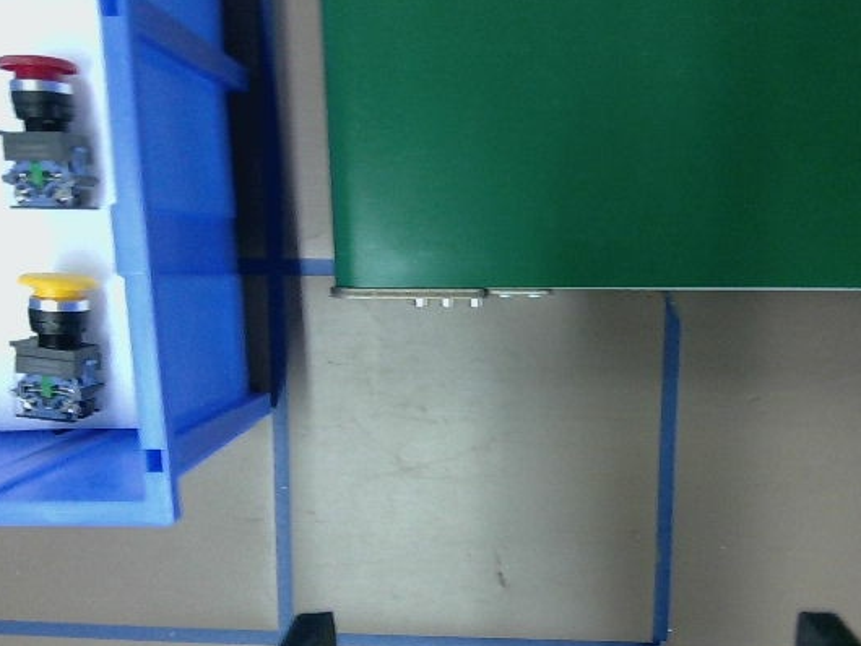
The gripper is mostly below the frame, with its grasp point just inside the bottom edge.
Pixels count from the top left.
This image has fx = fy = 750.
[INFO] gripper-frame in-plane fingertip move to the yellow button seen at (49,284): Left by 26.5 centimetres / up by 6.8 centimetres.
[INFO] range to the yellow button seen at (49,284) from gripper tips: 37.2 centimetres.
